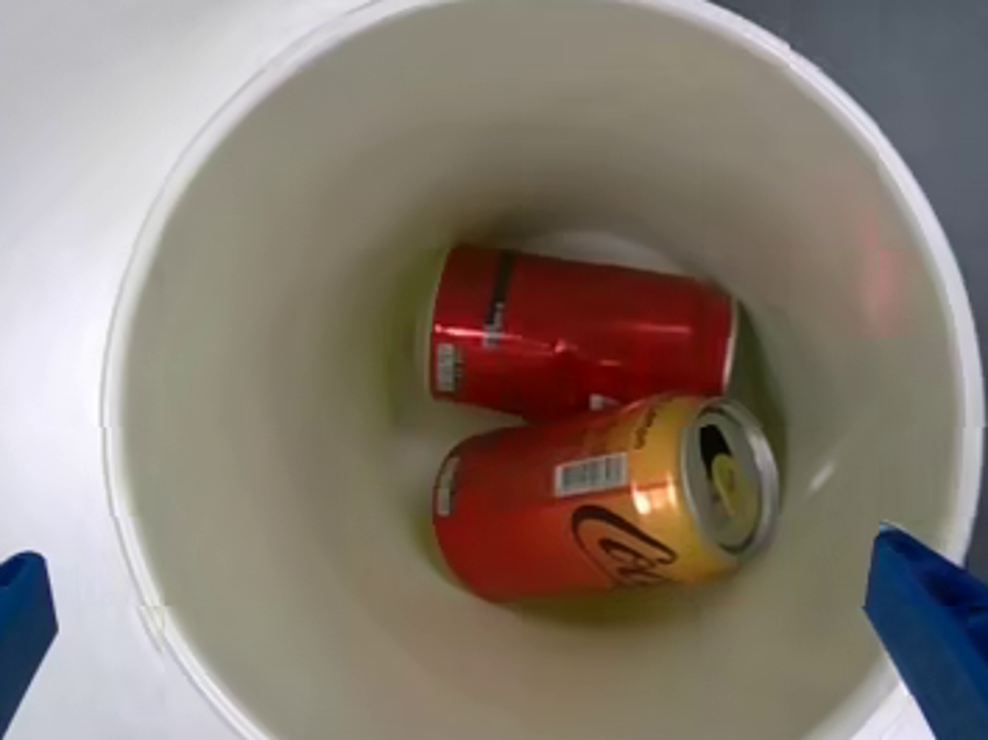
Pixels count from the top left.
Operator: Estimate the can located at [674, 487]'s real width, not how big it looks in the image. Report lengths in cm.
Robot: Approx. 5.9 cm
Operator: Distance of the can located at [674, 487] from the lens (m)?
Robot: Approx. 0.351 m
